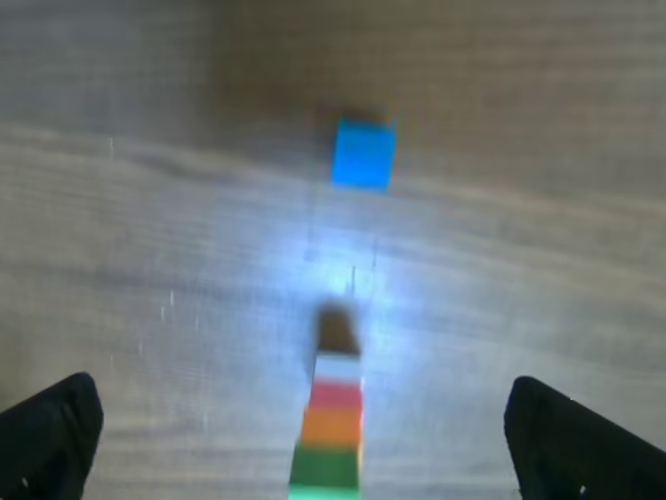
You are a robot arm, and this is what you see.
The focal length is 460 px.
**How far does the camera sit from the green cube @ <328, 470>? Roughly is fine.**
I'd estimate 18 cm.

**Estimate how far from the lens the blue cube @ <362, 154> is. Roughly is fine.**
It's roughly 21 cm from the lens.

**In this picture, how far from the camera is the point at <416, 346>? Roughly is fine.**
That's 25 cm.

